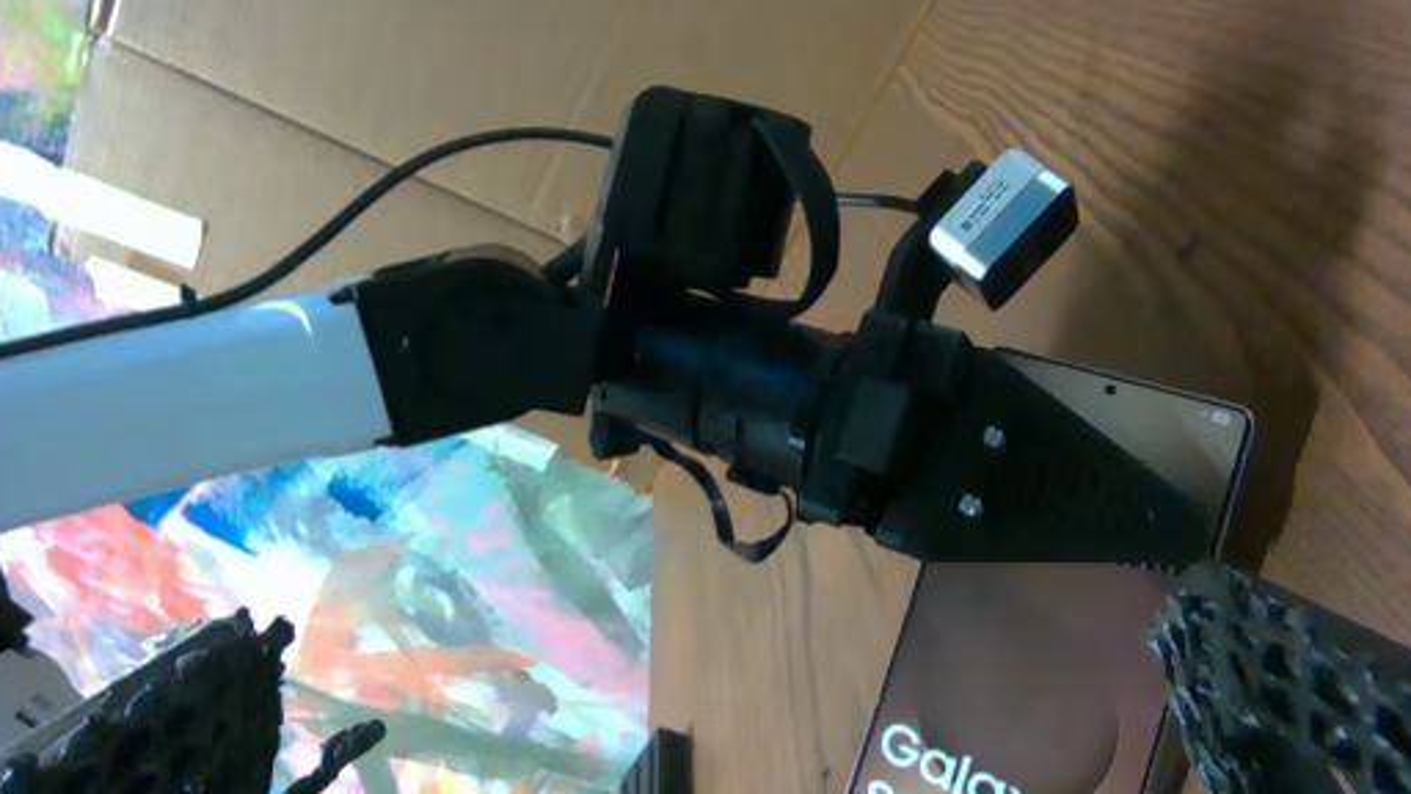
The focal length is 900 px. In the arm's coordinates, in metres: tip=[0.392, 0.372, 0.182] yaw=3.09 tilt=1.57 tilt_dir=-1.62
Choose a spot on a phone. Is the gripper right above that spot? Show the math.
Phone: at (1059, 701)
Going straight down, the gripper lands: below the picture
Offset right in the picture: about -0.062 m
Offset up in the picture: about 0.120 m
Picture right, in the arm's axes = (cos(yaw), sin(yaw)) = (cos(3.09), sin(3.09)) = (-0.999, 0.052)
Picture up, in the arm's axes = (-sin(yaw), cos(yaw)) = (-0.052, -0.999)
Move = offset right * picture right + offset up * picture up = -0.062 * (-0.999, 0.052) + 0.120 * (-0.052, -0.999) = (0.056, -0.123) m
New position = tip + move = (0.392, 0.372) + (0.056, -0.123) = (0.448, 0.249) m
Length of the move = sqrt(0.056^2 + (-0.123)^2) = 0.135 m
Lined up (within 0.02 m)? 0.135 >= 0.02, so no
